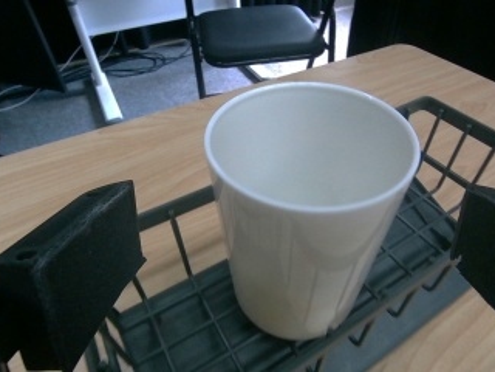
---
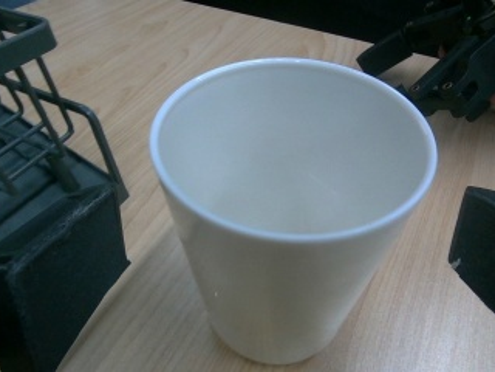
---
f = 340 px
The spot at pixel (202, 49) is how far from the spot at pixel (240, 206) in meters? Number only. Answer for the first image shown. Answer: 0.97
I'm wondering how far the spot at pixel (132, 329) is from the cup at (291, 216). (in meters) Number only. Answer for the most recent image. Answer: 0.09
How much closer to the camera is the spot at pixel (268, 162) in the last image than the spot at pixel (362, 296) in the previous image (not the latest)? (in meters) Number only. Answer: 0.07
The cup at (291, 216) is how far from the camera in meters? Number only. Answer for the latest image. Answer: 0.15
